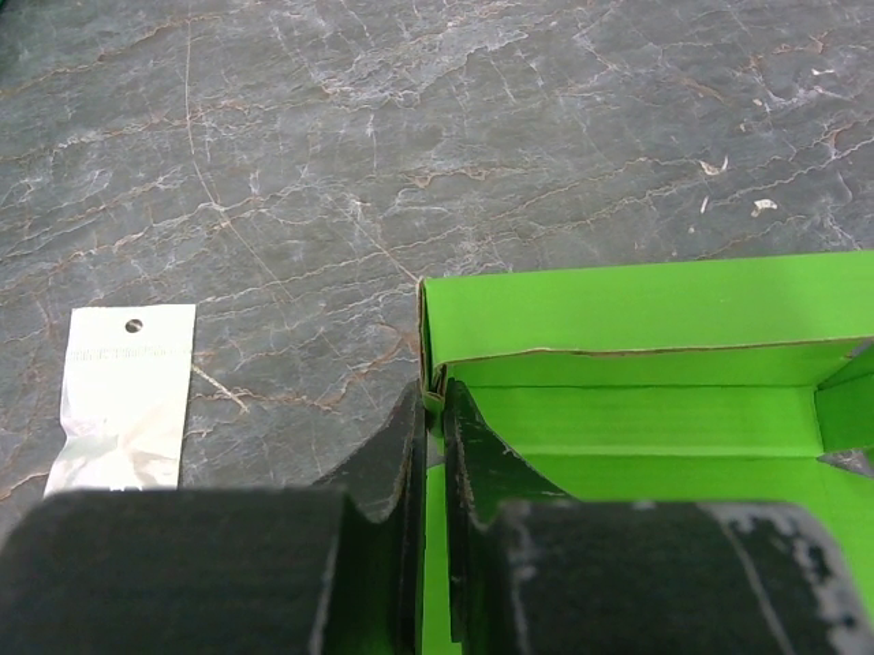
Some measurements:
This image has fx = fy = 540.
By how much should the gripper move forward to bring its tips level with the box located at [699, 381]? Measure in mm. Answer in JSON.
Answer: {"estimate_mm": 17}
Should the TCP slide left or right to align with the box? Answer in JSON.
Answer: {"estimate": "right"}
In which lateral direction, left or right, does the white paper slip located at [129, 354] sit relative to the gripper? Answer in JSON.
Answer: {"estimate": "left"}
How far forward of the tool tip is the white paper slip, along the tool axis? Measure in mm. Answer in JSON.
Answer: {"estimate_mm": 40}
